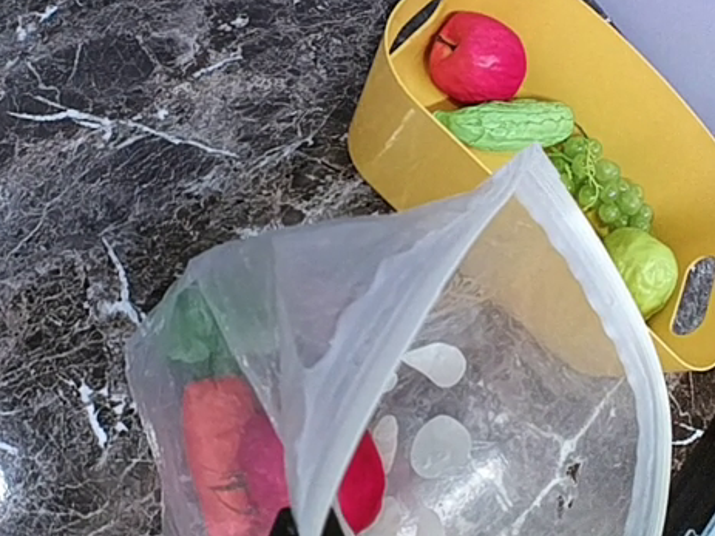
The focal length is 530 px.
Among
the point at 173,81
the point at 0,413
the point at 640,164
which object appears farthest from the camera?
the point at 640,164

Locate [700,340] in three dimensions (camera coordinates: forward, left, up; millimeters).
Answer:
(324, -246, -53)

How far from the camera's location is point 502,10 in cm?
38.8

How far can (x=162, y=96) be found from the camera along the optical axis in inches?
13.63

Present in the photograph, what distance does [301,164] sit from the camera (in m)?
0.366

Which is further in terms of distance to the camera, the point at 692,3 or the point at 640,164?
the point at 692,3

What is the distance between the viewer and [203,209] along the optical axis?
1.094 ft

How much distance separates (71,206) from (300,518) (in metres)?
0.297

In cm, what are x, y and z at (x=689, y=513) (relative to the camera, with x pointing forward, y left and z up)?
(39.8, -31.7, -22.9)

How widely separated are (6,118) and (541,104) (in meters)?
0.410

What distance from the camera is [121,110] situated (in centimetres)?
33.3

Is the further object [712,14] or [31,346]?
[712,14]

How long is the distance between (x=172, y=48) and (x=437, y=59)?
20.8cm

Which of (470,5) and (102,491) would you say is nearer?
(102,491)

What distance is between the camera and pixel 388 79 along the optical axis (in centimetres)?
27.4

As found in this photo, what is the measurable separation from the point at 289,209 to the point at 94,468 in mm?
209

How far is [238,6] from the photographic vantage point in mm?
390

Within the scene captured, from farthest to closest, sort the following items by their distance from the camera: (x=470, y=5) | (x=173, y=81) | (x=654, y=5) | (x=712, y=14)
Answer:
(x=654, y=5), (x=712, y=14), (x=470, y=5), (x=173, y=81)

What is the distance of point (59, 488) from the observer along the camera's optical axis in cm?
25.6

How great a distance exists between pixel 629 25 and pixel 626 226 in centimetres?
37.4

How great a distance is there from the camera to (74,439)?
0.268 metres

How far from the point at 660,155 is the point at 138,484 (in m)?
0.465

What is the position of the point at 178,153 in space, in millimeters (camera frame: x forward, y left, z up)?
(338, 120, 77)
